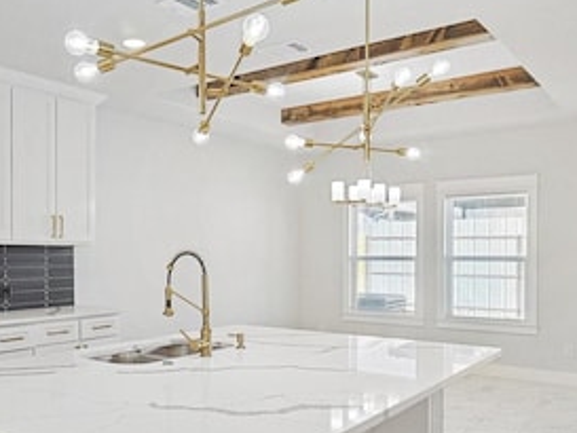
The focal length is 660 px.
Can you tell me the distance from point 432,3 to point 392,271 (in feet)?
14.0

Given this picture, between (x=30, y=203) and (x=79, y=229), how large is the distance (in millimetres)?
462

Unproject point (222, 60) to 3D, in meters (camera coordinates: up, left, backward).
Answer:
(1.05, 0.46, -4.48)

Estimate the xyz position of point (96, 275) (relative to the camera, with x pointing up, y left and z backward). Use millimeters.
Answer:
(-493, 1604, -5263)

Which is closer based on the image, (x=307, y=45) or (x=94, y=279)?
(x=307, y=45)

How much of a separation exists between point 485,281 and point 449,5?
3922 millimetres

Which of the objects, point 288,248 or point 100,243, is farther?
point 288,248

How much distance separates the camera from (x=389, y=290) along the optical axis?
741cm

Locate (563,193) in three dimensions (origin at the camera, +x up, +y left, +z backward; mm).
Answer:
(194, -2481, -6500)

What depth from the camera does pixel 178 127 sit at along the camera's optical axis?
622cm

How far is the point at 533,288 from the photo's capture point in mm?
6607

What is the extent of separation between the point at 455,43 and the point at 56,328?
10.2 ft

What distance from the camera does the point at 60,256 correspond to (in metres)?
4.94

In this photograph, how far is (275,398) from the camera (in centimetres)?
195

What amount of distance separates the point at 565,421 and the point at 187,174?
149 inches

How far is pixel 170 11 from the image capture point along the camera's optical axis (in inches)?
133

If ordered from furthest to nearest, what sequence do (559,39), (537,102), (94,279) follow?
1. (537,102)
2. (94,279)
3. (559,39)

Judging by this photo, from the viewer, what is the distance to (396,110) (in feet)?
22.0

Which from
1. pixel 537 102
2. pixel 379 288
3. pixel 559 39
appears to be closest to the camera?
pixel 559 39

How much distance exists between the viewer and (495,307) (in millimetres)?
6828

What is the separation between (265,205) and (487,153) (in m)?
2.34

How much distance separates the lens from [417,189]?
23.6 feet

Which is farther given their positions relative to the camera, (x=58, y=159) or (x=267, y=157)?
(x=267, y=157)
